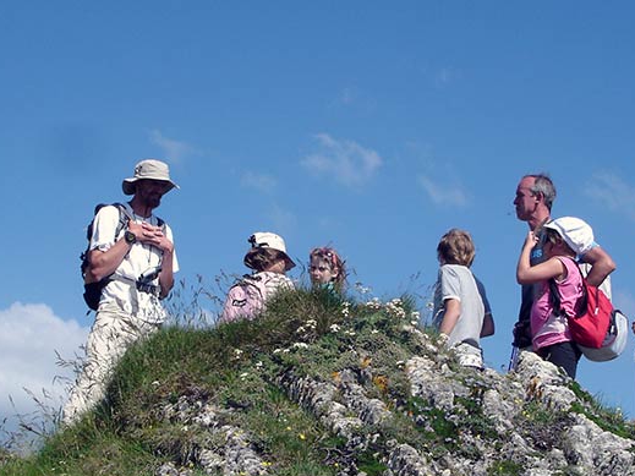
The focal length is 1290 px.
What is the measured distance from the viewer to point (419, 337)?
11.0m

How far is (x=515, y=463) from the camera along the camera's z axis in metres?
9.52

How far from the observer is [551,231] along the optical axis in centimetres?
1100

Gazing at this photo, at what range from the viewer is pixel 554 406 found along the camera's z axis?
33.7 feet

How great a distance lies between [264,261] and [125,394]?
198 centimetres

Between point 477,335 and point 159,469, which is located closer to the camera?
point 159,469

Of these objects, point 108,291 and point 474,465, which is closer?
point 474,465

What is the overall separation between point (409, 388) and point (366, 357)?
20.9 inches

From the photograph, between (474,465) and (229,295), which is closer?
(474,465)

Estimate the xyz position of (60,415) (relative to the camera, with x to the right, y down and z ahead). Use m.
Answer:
(-2.12, 1.47, 10.71)

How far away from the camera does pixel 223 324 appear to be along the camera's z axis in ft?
36.5

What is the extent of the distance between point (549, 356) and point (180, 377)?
10.4 ft

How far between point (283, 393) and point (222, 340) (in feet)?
2.77

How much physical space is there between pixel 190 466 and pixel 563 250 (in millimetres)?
3715

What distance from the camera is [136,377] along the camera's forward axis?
1068 cm

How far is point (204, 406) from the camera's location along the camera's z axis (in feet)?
33.6

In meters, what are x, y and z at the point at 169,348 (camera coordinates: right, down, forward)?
(-1.24, 0.93, 10.87)

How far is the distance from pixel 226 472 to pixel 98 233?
8.97 feet

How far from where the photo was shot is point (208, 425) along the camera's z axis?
998 centimetres

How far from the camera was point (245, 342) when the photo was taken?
1100cm

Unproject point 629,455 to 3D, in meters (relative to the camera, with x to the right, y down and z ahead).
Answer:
(2.37, 1.65, 9.66)
